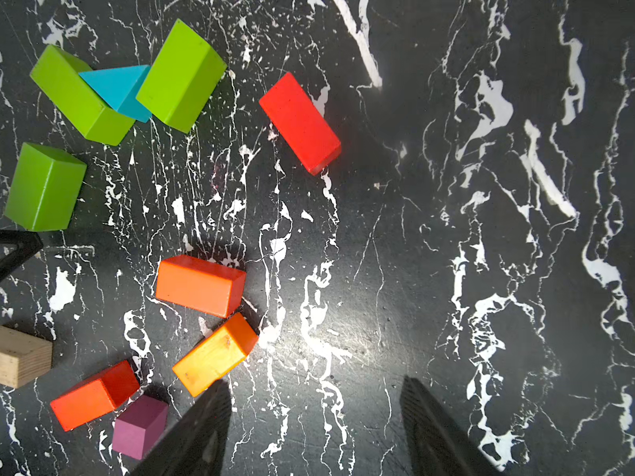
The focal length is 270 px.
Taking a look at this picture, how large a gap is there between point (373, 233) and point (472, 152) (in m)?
0.092

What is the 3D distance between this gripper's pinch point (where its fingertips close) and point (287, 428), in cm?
18.7

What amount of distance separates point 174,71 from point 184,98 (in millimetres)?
16

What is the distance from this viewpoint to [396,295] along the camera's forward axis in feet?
0.712

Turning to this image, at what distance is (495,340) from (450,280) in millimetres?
58

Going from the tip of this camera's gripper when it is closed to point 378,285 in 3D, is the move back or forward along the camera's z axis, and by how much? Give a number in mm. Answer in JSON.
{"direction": "forward", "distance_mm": 123}

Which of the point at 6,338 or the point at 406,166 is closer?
the point at 406,166

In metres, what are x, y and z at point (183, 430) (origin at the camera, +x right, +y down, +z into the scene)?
(-0.035, 0.046, 0.068)

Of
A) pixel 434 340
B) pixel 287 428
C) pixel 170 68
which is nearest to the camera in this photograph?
pixel 170 68

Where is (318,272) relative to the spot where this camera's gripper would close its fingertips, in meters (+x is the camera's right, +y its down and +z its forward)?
(0.000, -0.024, 0.128)

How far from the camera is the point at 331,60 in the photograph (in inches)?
8.02

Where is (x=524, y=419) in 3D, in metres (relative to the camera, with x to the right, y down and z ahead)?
(0.169, 0.139, 0.216)

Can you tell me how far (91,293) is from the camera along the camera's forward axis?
0.828 ft

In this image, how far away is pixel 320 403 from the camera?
0.236m

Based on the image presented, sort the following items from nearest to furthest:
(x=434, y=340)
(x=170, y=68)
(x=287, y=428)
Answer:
(x=170, y=68) < (x=434, y=340) < (x=287, y=428)

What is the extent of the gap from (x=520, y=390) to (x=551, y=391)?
0.023 m

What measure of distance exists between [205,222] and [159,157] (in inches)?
2.56

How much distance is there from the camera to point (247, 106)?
215 millimetres

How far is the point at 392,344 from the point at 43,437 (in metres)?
0.370

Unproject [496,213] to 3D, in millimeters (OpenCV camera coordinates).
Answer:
(135, -17, 201)

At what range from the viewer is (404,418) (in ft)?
0.309

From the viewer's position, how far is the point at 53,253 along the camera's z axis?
0.253 meters

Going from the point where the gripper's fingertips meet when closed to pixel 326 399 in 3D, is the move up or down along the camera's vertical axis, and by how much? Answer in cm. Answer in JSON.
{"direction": "down", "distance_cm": 8.1}

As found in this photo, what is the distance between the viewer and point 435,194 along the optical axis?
8.07 inches

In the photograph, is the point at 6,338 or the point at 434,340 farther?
the point at 6,338

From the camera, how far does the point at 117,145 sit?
0.233m
